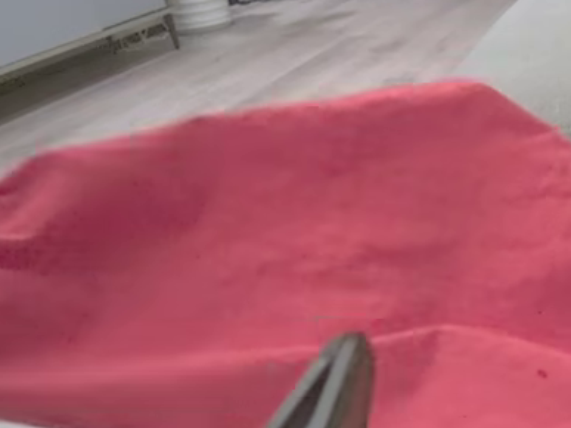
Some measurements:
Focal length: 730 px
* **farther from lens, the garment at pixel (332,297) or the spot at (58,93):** The spot at (58,93)
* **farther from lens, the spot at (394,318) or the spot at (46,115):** The spot at (46,115)
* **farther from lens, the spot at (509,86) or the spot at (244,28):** The spot at (244,28)
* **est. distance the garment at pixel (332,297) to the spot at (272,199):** 1.6 inches
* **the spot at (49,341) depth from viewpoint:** 9.6 inches
